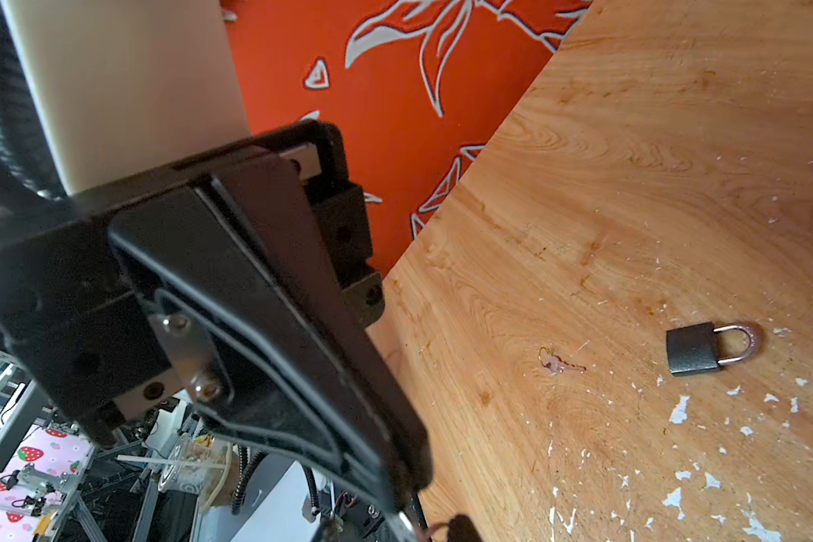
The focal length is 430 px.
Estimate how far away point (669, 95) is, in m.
0.426
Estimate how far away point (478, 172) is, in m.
0.652
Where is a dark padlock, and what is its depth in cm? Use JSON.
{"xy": [693, 348], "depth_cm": 28.8}
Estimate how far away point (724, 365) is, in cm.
28.0
